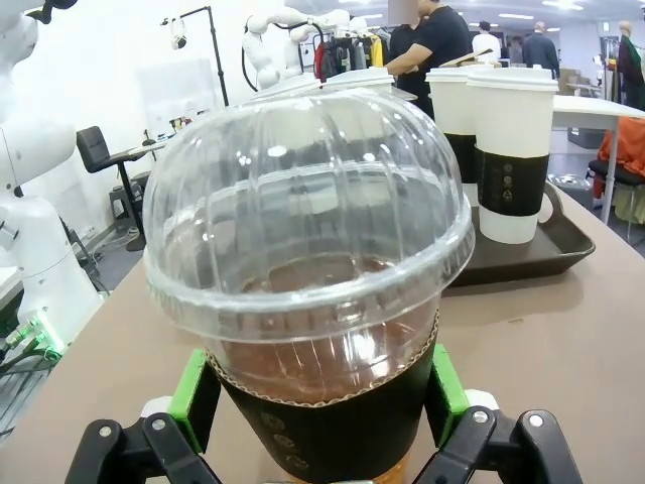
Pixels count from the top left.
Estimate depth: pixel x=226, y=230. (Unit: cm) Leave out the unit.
7.6
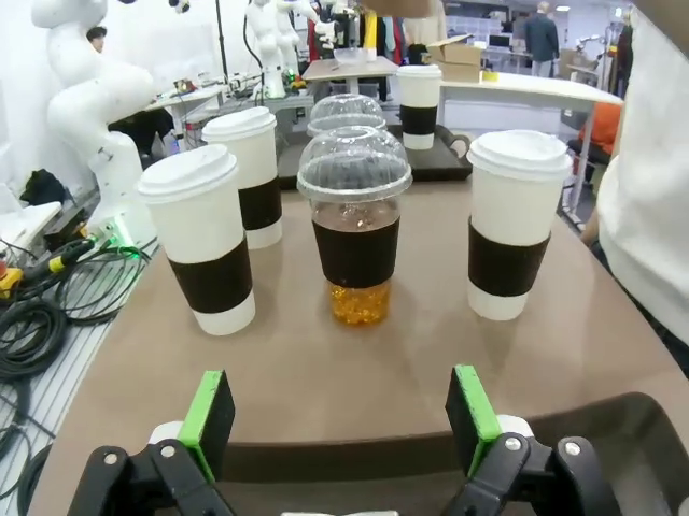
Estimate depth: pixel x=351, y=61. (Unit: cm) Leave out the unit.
245.2
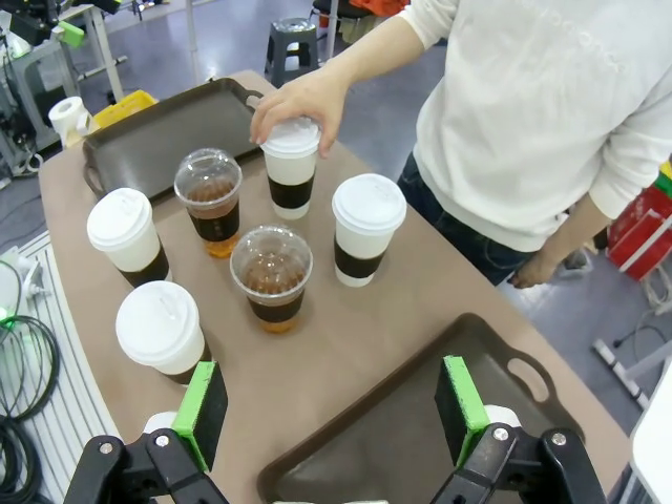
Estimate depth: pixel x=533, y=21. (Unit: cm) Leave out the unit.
37.0
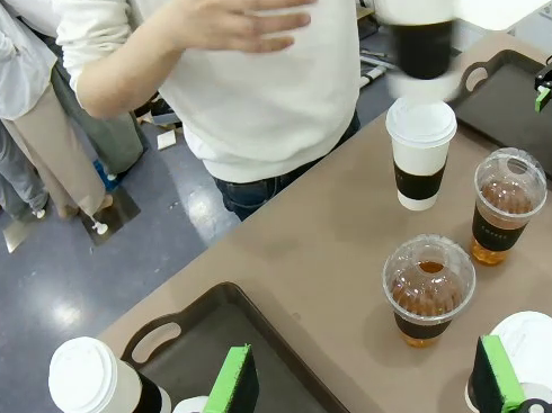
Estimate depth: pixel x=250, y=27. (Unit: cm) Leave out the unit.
34.1
